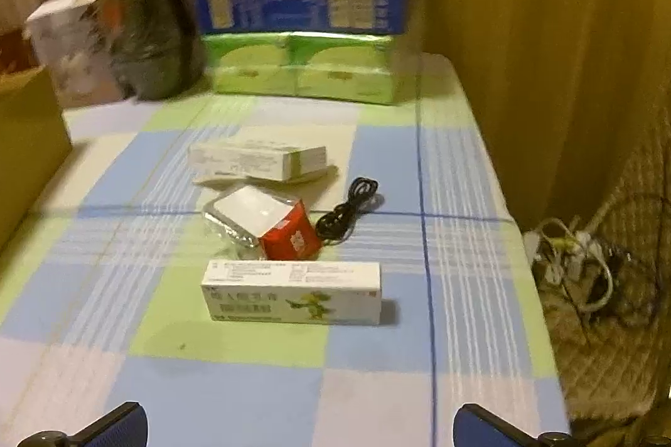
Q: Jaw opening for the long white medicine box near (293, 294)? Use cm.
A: approximately 4.6 cm
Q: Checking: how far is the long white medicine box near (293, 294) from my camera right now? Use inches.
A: approximately 12.9 in
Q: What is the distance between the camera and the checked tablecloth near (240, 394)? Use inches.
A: approximately 12.1 in
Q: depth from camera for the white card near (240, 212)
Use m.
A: approximately 0.390 m
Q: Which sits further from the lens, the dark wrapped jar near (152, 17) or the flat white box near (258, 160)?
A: the dark wrapped jar
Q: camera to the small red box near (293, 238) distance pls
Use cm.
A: approximately 36.7 cm
